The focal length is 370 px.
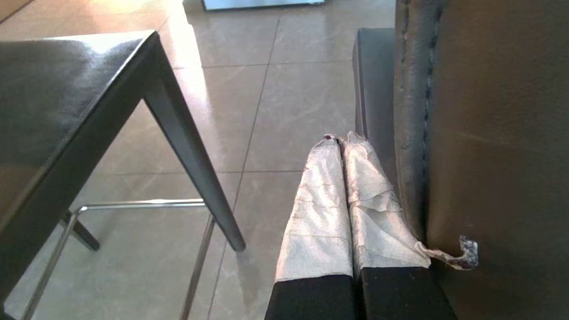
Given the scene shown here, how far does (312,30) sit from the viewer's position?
57.72 inches

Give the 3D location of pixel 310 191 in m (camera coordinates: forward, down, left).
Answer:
(0.105, 0.009, -0.008)

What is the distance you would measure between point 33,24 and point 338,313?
208.8 centimetres

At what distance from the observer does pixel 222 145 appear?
1096 millimetres

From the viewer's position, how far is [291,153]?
3.433 feet

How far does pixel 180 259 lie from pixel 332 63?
2.748 feet

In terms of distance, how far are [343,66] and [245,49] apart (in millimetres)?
386

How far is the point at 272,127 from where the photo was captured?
1.13m

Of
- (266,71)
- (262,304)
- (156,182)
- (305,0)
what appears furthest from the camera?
(305,0)

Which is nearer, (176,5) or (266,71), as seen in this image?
(266,71)

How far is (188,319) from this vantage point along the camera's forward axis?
2.513 feet

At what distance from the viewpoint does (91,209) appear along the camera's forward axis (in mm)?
980

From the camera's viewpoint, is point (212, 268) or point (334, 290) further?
point (212, 268)

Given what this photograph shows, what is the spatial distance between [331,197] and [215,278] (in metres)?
0.78

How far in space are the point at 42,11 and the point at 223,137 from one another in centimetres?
132.2

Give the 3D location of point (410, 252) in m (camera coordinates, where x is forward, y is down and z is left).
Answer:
(0.085, 0.022, -0.030)

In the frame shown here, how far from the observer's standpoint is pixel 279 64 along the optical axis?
133.6 cm

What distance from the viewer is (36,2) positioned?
1.86 meters

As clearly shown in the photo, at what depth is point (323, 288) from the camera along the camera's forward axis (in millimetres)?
78

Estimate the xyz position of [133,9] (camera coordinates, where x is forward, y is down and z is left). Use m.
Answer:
(1.718, -0.675, 0.674)

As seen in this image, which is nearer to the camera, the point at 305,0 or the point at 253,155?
the point at 253,155

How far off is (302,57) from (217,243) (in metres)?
0.78

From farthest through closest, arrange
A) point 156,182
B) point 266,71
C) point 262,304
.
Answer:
point 266,71 > point 156,182 > point 262,304
